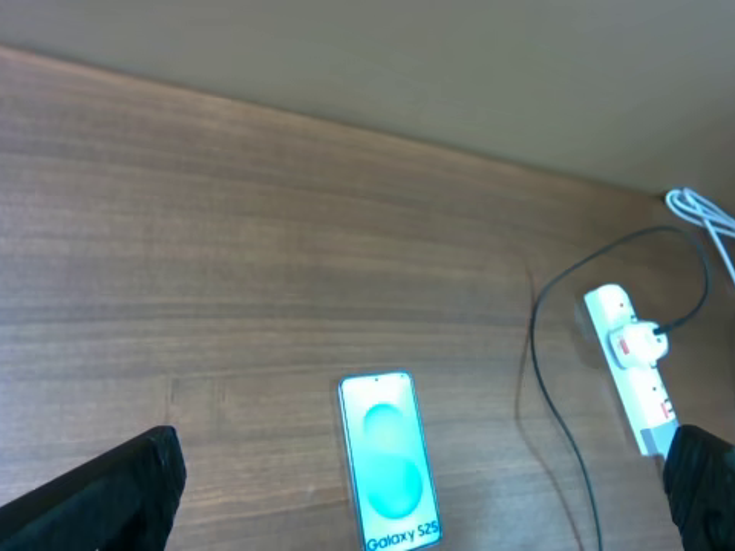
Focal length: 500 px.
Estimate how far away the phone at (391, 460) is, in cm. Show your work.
True span ≈ 6.7 cm
Edges: (351, 468), (425, 455)
Span in pixels = √((425 − 351)² + (468 − 455)²) = 75 px
Depth = focal length × true span / span in pixels = 500 × 6.7 / 75 = 44.7 cm
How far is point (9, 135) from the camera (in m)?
0.389
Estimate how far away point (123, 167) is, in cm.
42.1
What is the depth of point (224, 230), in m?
0.442
